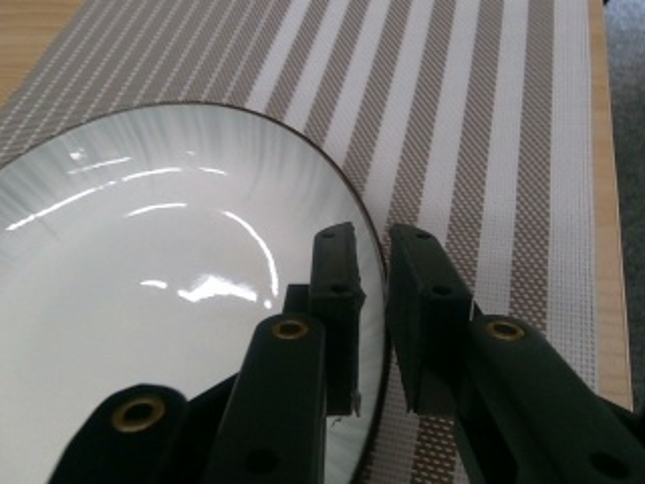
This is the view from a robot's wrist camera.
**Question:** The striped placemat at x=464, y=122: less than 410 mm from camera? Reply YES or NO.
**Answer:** YES

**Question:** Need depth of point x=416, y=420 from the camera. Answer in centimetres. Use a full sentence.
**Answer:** The estimated depth of point x=416, y=420 from the camera is 13.0 cm.

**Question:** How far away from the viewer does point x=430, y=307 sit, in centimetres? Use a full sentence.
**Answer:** The distance between the lens and point x=430, y=307 is 7.5 cm.

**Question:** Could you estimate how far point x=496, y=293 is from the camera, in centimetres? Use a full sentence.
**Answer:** Point x=496, y=293 appears at a camera distance of 14.4 cm.

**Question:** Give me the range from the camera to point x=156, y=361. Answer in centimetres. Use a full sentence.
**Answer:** The camera sees point x=156, y=361 at a depth of 15.4 cm.

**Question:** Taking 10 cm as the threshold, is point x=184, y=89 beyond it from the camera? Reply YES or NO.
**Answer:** YES

